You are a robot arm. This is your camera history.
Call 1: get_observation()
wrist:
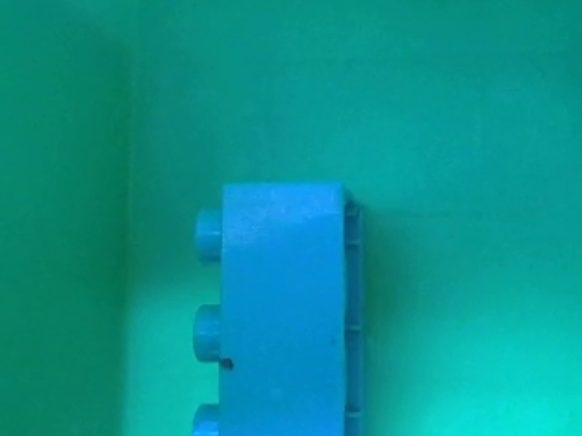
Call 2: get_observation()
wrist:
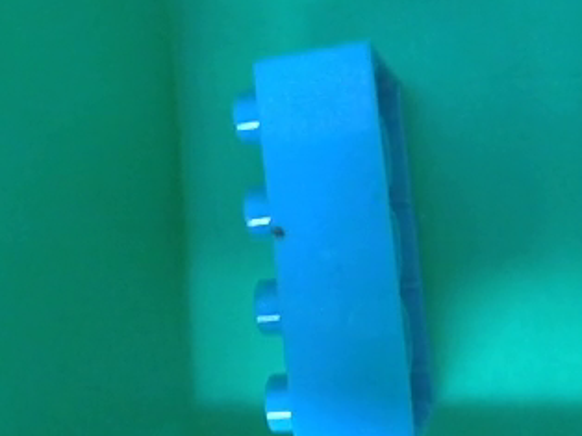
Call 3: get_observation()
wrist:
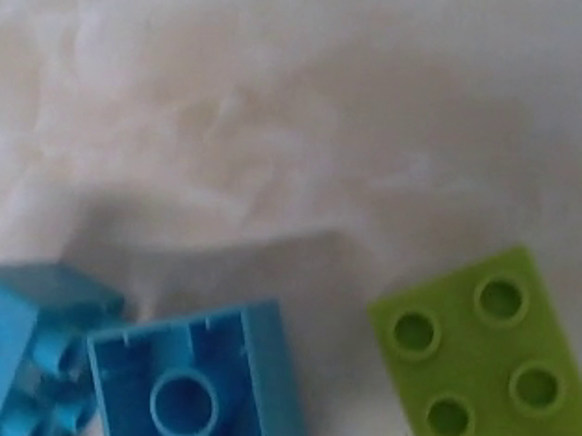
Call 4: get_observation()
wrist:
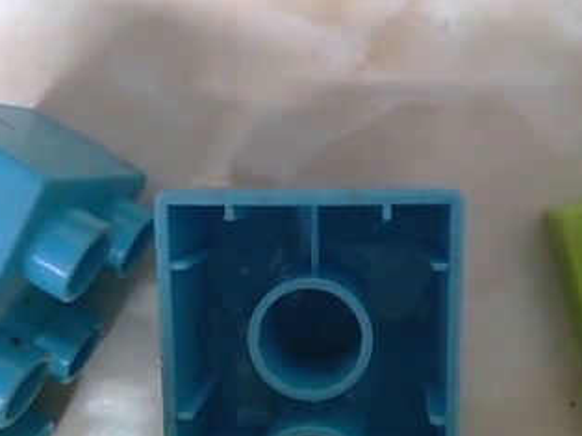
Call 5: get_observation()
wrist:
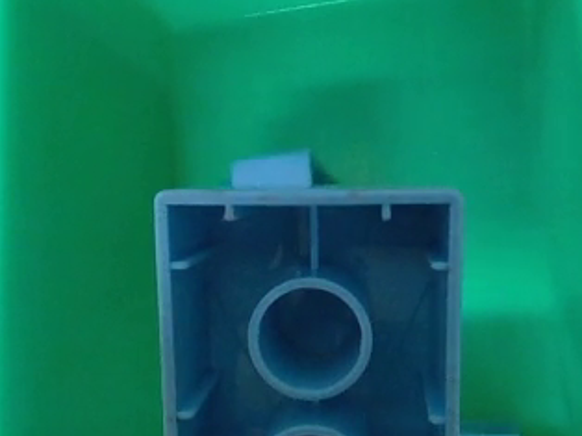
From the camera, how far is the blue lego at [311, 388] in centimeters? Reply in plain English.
About 7.6 cm.
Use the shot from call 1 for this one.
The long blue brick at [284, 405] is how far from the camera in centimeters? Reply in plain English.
10.8 cm or so.
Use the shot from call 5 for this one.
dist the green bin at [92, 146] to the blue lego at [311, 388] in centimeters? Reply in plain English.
10.6 cm
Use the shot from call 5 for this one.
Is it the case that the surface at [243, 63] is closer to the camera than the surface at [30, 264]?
No
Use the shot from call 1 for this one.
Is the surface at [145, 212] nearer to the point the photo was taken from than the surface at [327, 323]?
No
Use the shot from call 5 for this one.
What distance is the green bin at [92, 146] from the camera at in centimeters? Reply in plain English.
Roughly 16.5 cm from the viewpoint.
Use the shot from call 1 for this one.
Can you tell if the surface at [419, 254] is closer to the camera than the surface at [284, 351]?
No
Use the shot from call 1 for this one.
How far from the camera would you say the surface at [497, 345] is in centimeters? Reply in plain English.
Approximately 13.3 cm.
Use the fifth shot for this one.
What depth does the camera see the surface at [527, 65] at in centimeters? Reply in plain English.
Looks like 18.4 cm.
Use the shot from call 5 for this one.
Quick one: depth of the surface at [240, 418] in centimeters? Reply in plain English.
Roughly 8.6 cm from the viewpoint.
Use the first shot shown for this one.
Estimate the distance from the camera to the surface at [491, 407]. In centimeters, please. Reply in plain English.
It's 13.2 cm away.
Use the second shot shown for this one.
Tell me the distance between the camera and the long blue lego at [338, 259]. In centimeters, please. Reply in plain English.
Somewhere near 11.2 cm.
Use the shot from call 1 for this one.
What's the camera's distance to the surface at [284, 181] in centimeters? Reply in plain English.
It's 14.3 cm away.
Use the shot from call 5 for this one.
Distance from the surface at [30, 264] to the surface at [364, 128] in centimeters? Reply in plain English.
approx 9.5 cm
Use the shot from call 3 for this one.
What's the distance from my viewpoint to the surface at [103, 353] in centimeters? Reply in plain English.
It's 13.4 cm away.
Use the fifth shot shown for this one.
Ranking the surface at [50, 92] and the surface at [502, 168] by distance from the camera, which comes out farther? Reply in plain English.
That would be the surface at [502, 168].
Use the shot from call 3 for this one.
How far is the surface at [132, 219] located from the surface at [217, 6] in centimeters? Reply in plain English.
It's about 4.9 cm.
